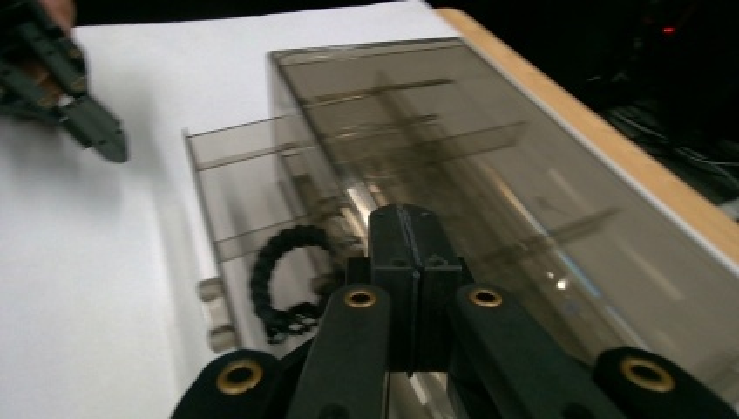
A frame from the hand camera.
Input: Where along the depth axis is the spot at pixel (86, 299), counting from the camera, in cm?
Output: 21.4
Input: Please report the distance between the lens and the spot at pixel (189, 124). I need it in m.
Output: 0.319
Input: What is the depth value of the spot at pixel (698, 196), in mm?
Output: 366
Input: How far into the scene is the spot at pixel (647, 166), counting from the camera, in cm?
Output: 38.7
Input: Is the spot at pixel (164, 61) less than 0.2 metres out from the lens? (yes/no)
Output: no
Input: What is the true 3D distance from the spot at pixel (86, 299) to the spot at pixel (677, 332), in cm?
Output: 30.3
